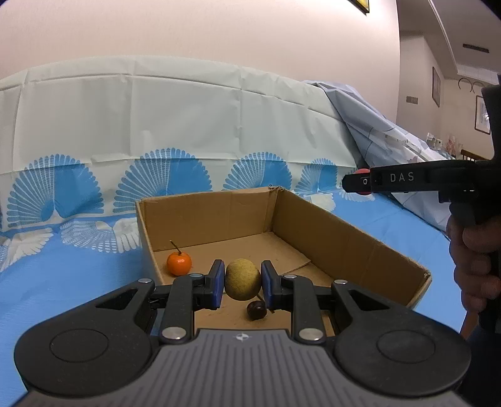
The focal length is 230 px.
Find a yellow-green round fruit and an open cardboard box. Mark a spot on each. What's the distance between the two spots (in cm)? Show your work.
Yellow-green round fruit: pixel (242, 279), depth ≈ 12.9 cm
Open cardboard box: pixel (344, 241), depth ≈ 34.9 cm
Difference in the image plane ≈ 16.3 cm
Depth difference = 34.9 − 12.9 = 22.0 cm
Total distance = √(difference in the image plane² + depth difference²) = √(16.3² + 22.0²) = 27.4 cm
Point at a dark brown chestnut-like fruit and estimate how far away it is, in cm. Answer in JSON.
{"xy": [256, 310], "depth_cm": 27.9}
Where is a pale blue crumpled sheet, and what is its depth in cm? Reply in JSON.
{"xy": [375, 125], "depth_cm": 85.5}
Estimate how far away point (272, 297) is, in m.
0.098
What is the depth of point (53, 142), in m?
0.389
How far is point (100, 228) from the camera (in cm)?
47.5
